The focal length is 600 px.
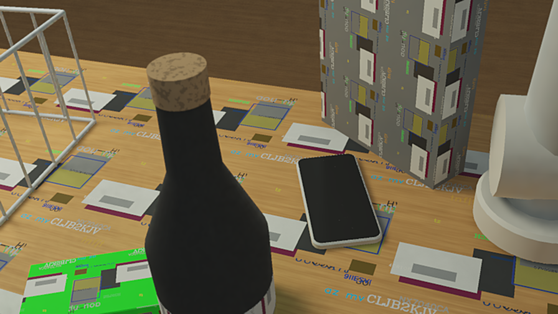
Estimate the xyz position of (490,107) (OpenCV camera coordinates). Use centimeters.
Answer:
(76.8, -18.0, 218.2)

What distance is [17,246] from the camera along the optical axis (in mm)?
641

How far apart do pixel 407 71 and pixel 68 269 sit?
383 mm

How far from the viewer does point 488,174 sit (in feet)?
2.081

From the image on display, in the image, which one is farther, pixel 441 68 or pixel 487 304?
pixel 441 68

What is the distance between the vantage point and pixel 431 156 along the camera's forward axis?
65.2 centimetres

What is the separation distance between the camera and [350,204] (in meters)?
0.650

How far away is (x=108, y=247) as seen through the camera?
0.631 metres

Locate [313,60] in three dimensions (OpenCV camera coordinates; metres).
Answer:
(0.148, -0.413, 2.565)

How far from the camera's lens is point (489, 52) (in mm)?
2522

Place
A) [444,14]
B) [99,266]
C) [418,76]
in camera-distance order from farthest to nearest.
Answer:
1. [418,76]
2. [444,14]
3. [99,266]

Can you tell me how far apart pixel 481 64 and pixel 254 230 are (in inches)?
90.36

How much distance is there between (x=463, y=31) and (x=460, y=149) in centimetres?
15.0

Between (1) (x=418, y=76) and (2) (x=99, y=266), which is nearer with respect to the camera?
(2) (x=99, y=266)

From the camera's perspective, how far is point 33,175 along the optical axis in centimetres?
74.2

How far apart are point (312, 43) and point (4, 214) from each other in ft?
7.069

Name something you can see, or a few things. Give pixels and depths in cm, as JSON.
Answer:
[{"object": "phone", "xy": [337, 202], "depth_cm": 65.4}, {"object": "bottle", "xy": [202, 207], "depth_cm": 32.7}]

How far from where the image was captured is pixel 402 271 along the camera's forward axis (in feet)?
1.901
